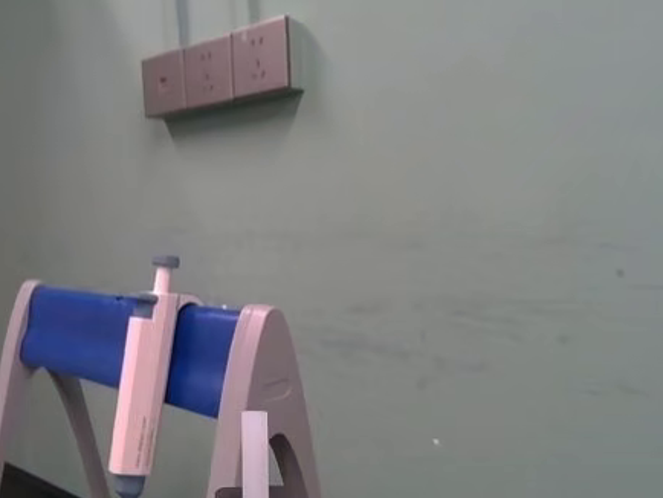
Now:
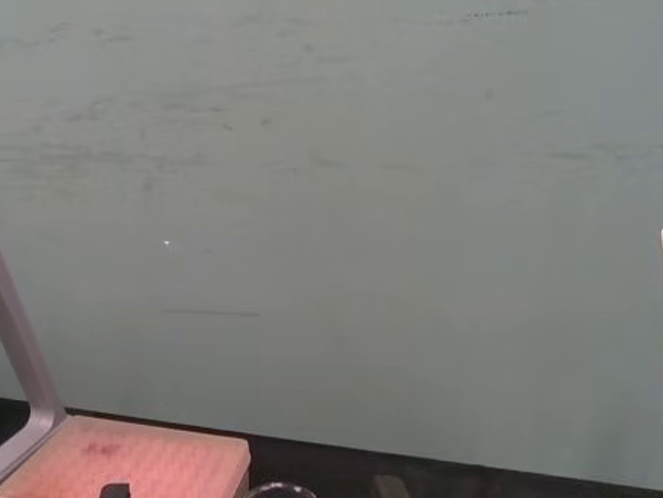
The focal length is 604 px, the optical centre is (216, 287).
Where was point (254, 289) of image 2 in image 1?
out of view
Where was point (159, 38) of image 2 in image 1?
[452, 249]
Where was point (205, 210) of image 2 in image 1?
[483, 417]
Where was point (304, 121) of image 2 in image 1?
[609, 345]
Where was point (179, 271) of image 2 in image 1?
[446, 473]
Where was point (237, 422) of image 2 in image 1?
out of view
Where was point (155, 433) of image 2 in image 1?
out of view
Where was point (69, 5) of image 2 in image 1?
[366, 213]
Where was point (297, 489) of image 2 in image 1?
out of view
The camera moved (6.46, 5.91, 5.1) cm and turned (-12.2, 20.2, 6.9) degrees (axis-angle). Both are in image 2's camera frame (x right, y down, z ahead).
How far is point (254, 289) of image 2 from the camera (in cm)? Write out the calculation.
Match in image 1: out of view, so can't triangulate
Depth ≈ 70.1 cm
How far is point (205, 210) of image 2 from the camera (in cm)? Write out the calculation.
Match in image 1: (483, 417)
Lens distortion: small
With the camera's turn undone = (483, 417) rotated by (12.2, -20.2, -6.9) degrees = (257, 263)
Shift in y = 263 − 210 = 53 px
Pixels from centre = 263 − 287 = -24 px
Depth = (focal length × move down − pixels from centre × move ahead) ÷ shift = (604 × 5.91 − (-24) × 5.1) ÷ 53 = (3569.64 − (-122.4)) ÷ 53 = 3692.04 ÷ 53 = 69.7 cm
